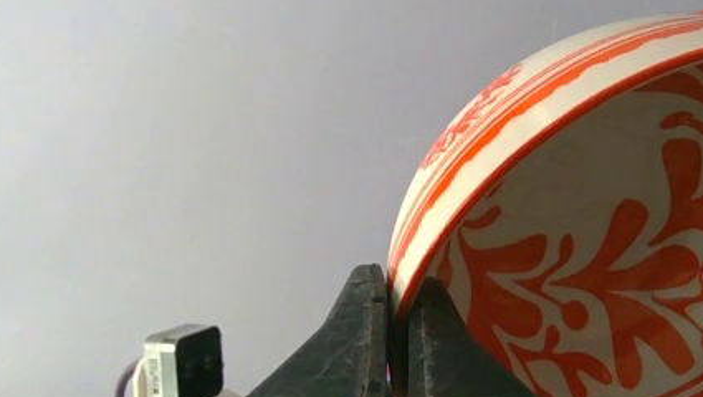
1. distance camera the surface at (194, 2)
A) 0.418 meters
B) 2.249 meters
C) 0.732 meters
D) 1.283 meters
C) 0.732 meters
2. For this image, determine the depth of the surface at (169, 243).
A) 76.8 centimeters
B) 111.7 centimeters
A) 76.8 centimeters
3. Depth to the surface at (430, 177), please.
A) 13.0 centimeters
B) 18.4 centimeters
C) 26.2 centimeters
A) 13.0 centimeters
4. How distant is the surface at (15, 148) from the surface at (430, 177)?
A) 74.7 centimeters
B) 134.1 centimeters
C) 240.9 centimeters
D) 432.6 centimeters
A) 74.7 centimeters
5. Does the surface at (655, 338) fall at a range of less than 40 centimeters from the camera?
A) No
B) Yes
B) Yes
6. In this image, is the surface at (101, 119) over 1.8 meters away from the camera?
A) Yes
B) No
B) No
